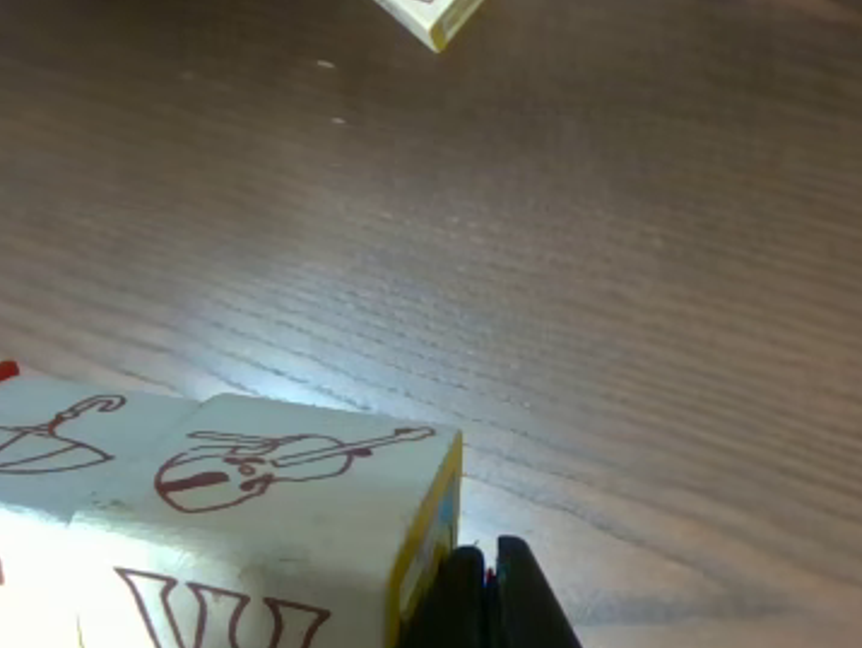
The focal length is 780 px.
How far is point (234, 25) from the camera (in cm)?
24.4
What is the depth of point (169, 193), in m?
0.25
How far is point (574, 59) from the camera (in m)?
0.24
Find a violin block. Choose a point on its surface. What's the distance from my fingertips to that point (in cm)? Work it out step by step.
Where the fingertips would meet: at (463, 611), depth ≈ 9.5 cm
Violin block: at (266, 533), depth ≈ 7.7 cm
Forward = object depth - fingertip depth = 7.7 - 9.5 = -1.8 cm
Right of the fingertips ≈ -1.9 cm
Down from the fingertips ≈ -1.4 cm
Total distance = √(forward² + right² + down²) = √((-1.8)² + (-1.9)² + (-1.4)²) = 3.0 cm
